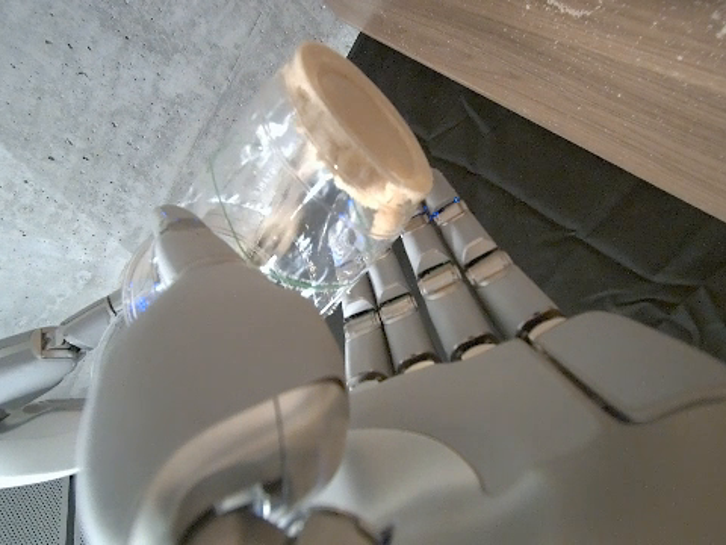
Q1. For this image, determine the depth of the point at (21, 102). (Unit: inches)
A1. 25.2 inches

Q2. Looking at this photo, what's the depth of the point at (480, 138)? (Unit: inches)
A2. 20.9 inches

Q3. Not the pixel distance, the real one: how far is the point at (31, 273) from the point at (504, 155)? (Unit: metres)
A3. 1.081 metres

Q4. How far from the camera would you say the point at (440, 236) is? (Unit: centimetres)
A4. 12.0 centimetres

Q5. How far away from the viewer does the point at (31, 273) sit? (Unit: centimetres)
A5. 82.1 centimetres

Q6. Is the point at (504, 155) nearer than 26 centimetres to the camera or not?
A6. No

